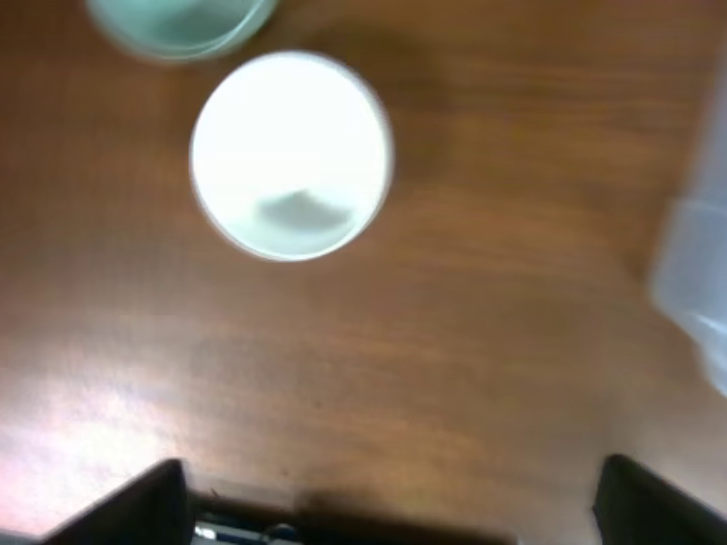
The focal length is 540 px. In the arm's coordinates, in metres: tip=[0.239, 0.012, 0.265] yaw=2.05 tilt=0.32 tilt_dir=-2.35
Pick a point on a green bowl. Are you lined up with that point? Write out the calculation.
Green bowl: at (166, 30)
Where the gripper would land: (440, 285)
Offset right in the image ≈ -0.184 m
Offset up in the image ≈ 0.168 m
Image right, in the arm's axes = (cos(yaw), sin(yaw)) = (cos(2.05), sin(2.05)) = (-0.461, 0.887)
Image up, in the arm's axes = (-sin(yaw), cos(yaw)) = (-0.887, -0.461)
Move = offset right × image right + offset up × image up = -0.184 × (-0.461, 0.887) + 0.168 × (-0.887, -0.461) = (-0.064, -0.241) m
Goal = tip + move = (0.239, 0.012) + (-0.064, -0.241) = (0.175, -0.229) m
Distance to move = √((-0.064)² + (-0.241)²) = 0.249 m
Lined up (within 0.02 m)? 0.249 ≥ 0.02, so no
